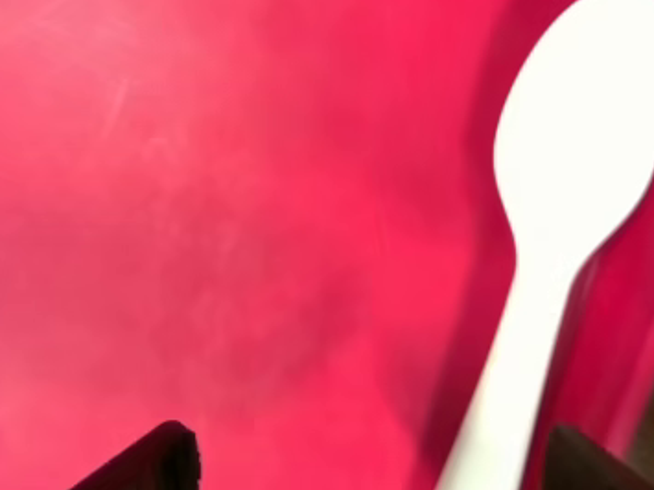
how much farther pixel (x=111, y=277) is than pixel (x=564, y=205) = 3.1 cm
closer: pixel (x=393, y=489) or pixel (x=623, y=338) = pixel (x=623, y=338)
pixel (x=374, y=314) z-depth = 14.8 cm
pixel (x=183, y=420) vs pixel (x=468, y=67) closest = pixel (x=468, y=67)
